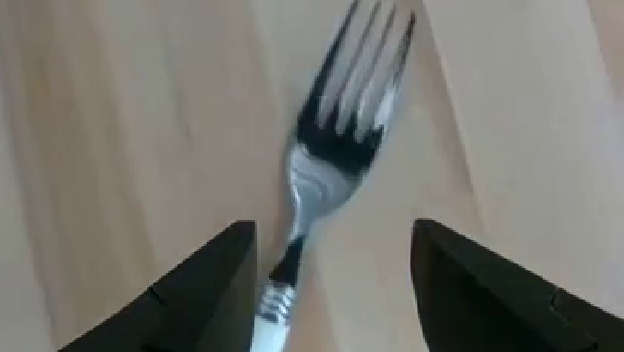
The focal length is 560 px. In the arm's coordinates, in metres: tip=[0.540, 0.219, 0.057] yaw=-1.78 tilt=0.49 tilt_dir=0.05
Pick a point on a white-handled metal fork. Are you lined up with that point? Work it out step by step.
White-handled metal fork: at (323, 167)
Going straight down, the gripper lands at: (354, 238)
Gap right in the image ≈ -0.008 m
Gap up in the image ≈ 0.020 m
Image right, in the arm's axes = (cos(yaw), sin(yaw)) = (cos(-1.78), sin(-1.78)) = (-0.208, -0.978)
Image up, in the arm's axes = (-sin(yaw), cos(yaw)) = (0.978, -0.208)
Move = gap right × image right + gap up × image up = -0.008 × (-0.208, -0.978) + 0.020 × (0.978, -0.208) = (0.021, 0.004) m
Goal = tip + move = (0.540, 0.219) + (0.021, 0.004) = (0.561, 0.223) m
Length of the move = √(0.021² + 0.004²) = 0.021 m
Lined up (within 0.02 m)? 0.021 ≥ 0.02, so no
